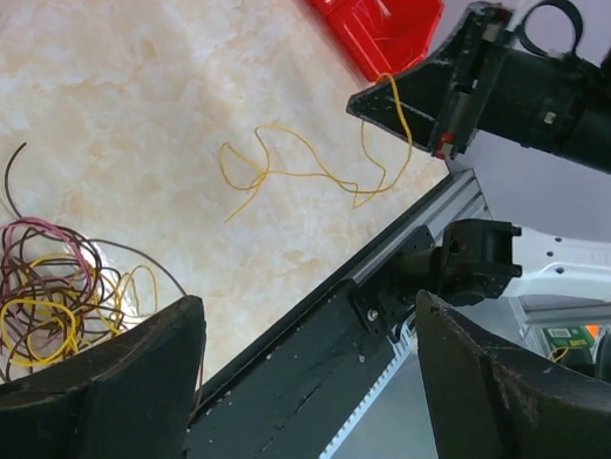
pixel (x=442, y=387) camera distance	115 mm
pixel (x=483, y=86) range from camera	292 mm
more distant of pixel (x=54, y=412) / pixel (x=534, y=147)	Pixel (x=534, y=147)
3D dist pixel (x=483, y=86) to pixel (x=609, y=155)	91 mm
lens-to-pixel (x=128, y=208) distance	369 mm
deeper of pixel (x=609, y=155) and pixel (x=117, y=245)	Pixel (x=117, y=245)
